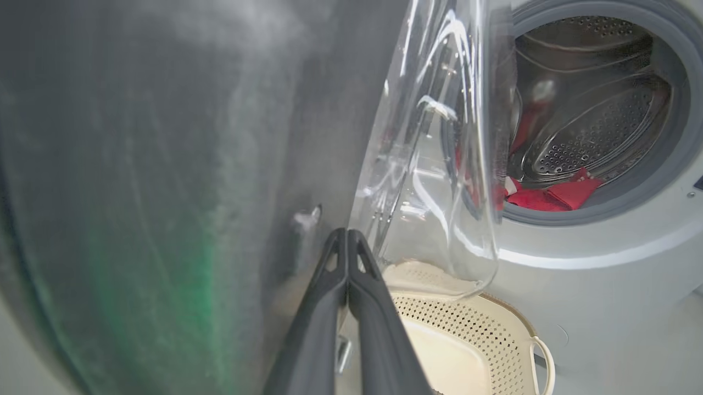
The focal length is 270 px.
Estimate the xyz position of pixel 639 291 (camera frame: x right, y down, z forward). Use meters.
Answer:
(0.442, 0.127, 0.387)

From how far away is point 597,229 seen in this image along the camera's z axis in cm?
38.7

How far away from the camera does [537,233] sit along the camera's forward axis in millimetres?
437

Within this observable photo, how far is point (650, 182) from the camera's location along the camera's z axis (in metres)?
0.341

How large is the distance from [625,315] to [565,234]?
17.5 centimetres

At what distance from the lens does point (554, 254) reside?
43.1 centimetres

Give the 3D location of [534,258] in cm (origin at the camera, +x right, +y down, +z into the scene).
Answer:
(31.3, 8.6, 45.0)

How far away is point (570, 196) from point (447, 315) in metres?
0.303

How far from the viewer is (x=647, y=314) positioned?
39.6cm

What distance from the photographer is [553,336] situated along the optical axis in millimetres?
513

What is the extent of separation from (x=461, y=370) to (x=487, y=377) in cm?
4.6

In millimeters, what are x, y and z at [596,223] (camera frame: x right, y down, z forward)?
(364, 21, 384)

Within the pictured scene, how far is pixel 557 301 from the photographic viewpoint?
0.470 m

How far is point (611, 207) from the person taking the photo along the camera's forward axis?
0.367 metres

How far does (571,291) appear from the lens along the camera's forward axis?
446 millimetres

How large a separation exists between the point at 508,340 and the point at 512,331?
20 millimetres

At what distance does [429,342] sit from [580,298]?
274 millimetres

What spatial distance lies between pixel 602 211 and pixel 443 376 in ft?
1.220
